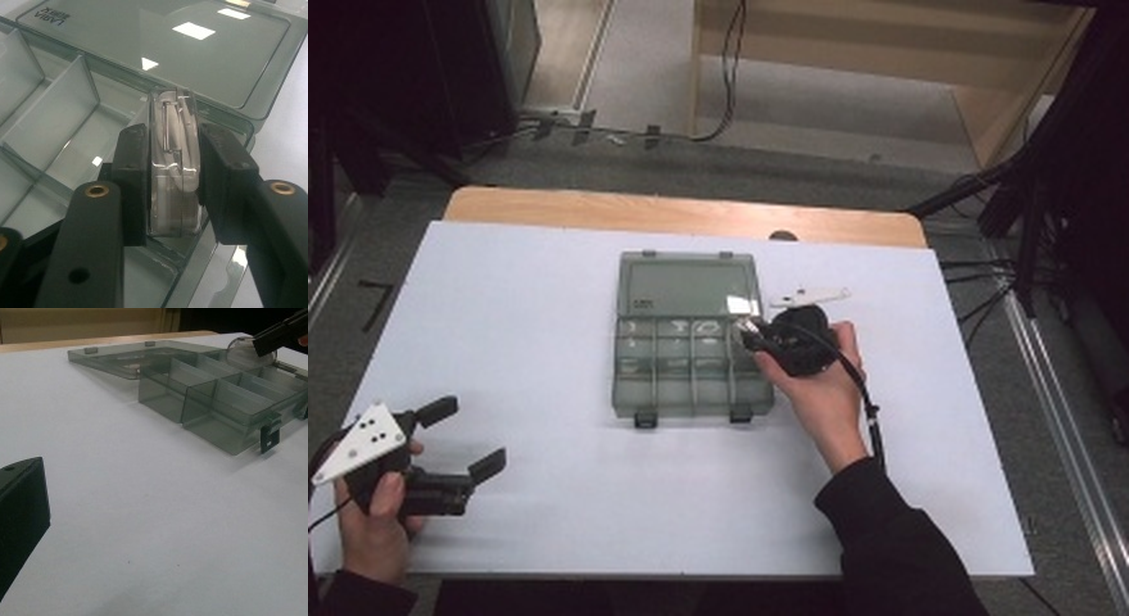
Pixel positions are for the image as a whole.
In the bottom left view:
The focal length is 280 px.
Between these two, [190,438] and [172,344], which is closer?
[190,438]

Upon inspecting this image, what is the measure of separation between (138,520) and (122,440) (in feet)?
0.29

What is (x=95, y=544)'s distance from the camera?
0.505 ft

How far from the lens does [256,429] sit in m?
0.23

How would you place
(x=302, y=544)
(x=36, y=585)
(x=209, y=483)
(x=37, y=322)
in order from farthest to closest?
(x=37, y=322)
(x=209, y=483)
(x=302, y=544)
(x=36, y=585)

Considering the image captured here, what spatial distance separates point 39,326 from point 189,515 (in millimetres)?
1560

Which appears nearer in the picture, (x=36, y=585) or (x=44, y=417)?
(x=36, y=585)

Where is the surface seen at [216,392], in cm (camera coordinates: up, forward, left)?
(6.9, 27.6, -6.2)

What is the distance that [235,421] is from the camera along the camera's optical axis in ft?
0.73

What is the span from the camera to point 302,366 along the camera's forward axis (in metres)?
0.51

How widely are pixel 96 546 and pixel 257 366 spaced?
293mm

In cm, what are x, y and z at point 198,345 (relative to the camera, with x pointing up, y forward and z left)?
(22.2, 53.2, -8.5)

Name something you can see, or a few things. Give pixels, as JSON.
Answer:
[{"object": "box", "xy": [216, 395]}]

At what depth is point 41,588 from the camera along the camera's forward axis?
130 millimetres

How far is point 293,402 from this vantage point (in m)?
0.27

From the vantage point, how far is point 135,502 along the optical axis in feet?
0.60

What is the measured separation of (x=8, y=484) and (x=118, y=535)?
0.10 m

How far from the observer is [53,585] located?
13.2 cm
